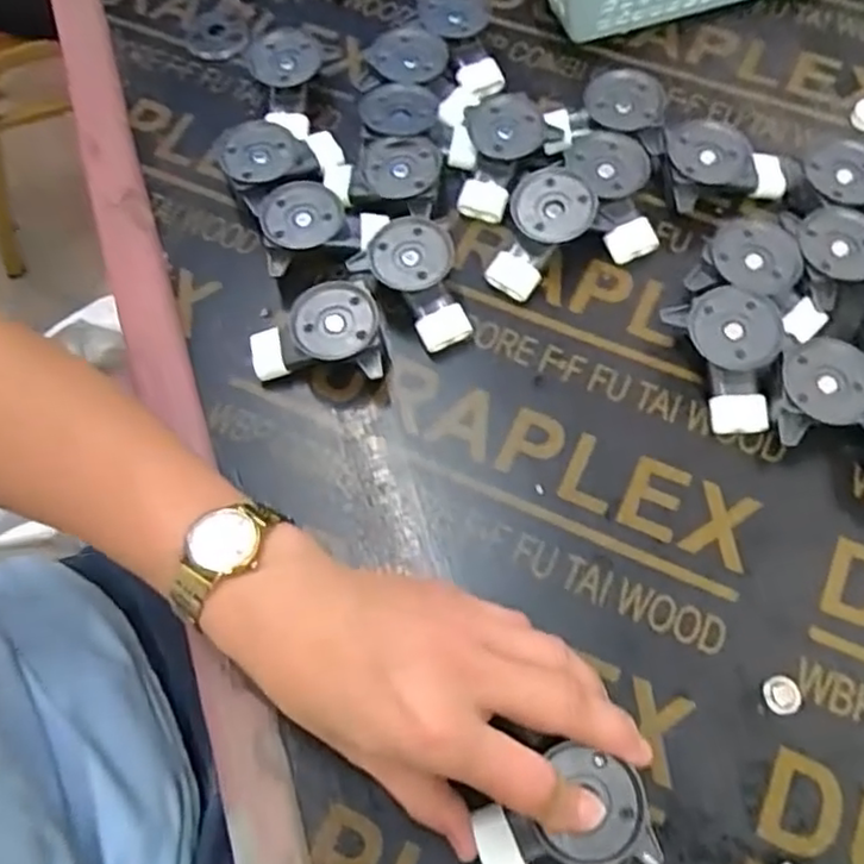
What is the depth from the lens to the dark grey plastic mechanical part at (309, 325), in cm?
37.4
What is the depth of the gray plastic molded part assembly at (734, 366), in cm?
36.3
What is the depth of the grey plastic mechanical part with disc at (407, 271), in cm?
38.6
